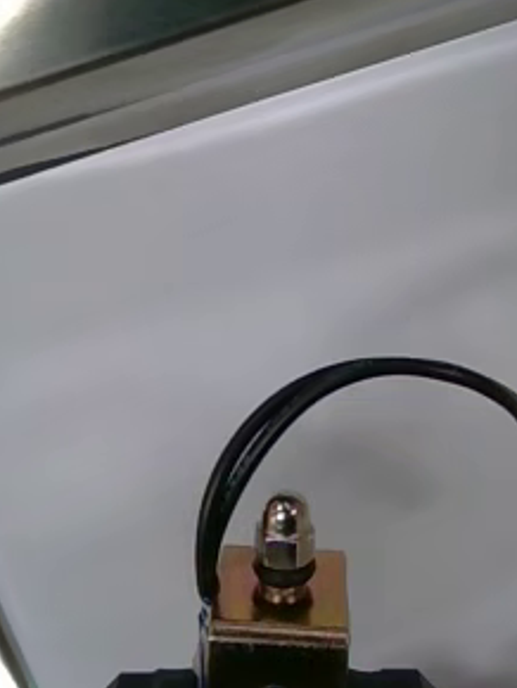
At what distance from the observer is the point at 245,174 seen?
5.00 inches

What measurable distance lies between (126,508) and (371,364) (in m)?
0.04

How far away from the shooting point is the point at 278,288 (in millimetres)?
132

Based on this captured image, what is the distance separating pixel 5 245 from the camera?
0.13m

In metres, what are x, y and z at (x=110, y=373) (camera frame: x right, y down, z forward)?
(-0.021, 0.004, 0.135)

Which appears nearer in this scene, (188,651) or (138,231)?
(138,231)

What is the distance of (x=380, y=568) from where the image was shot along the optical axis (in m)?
0.15

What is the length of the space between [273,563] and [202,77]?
5.7cm

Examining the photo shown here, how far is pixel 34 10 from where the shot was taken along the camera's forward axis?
0.303ft

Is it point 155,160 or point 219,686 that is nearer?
point 219,686

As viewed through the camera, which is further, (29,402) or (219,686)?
(29,402)

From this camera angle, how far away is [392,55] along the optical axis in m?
0.12

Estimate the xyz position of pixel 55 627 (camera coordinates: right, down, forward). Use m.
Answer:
(-0.031, 0.043, 0.147)

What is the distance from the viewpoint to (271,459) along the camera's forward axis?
14.1 cm

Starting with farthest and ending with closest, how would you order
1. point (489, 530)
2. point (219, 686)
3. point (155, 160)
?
point (489, 530), point (155, 160), point (219, 686)

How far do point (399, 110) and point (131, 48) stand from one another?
4.5 centimetres

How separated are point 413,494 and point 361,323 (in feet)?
0.09

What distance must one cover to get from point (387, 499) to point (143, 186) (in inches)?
2.36

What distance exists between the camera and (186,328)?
13.3 cm

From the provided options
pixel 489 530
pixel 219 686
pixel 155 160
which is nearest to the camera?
pixel 219 686

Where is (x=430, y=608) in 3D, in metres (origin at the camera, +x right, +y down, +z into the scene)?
(0.027, 0.041, 0.150)

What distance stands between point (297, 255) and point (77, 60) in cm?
4.7

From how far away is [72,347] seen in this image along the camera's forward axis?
0.13 meters
